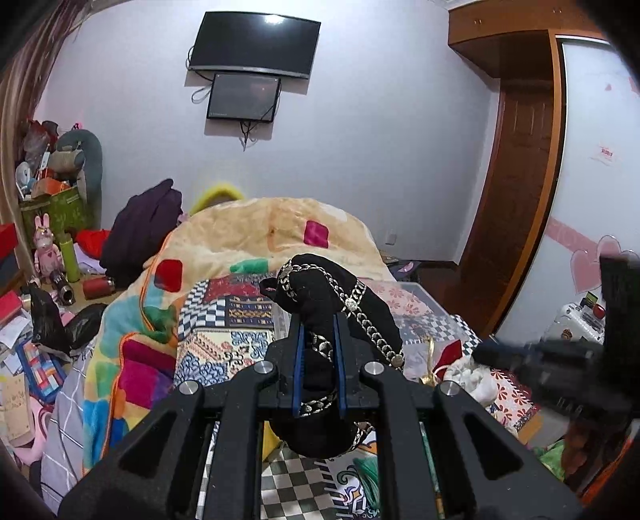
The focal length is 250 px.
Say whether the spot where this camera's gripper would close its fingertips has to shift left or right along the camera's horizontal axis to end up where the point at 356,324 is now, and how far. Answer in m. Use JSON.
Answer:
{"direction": "right", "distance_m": 0.020}

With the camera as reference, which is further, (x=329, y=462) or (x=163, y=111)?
(x=163, y=111)

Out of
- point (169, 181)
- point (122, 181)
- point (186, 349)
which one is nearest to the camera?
point (186, 349)

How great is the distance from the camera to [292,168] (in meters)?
1.464

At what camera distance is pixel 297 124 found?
4.390ft

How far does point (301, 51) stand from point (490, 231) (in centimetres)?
202.3

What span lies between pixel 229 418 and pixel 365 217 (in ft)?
5.838

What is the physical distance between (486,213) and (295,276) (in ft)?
7.618

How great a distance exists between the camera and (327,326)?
0.117 meters

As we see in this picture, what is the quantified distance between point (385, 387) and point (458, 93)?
226.6cm

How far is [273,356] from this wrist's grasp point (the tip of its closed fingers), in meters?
0.045

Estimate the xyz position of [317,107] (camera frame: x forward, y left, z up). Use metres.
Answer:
(1.316, 0.023, 0.928)

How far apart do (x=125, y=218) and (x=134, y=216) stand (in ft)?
0.117

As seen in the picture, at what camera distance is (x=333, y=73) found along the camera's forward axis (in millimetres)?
1224

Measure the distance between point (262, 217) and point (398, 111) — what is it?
1.355 metres

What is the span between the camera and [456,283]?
2006 millimetres

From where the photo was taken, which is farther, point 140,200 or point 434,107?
point 434,107

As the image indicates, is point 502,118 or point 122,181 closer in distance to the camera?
point 122,181

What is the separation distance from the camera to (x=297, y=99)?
1262mm

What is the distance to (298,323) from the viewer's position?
113 millimetres

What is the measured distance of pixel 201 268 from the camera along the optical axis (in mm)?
576

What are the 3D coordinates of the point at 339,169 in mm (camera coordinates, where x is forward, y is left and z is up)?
(1544, -123, 588)

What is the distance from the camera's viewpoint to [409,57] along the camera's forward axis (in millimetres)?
1252

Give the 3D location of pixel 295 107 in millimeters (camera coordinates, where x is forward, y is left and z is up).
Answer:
(1281, 155, 914)

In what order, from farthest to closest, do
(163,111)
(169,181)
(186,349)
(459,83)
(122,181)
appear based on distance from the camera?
(459,83)
(122,181)
(163,111)
(169,181)
(186,349)

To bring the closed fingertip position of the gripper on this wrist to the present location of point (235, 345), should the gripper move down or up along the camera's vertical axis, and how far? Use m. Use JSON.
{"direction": "down", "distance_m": 0.079}

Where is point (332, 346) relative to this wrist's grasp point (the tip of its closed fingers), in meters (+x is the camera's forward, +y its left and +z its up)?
(-0.020, -0.006, -0.007)
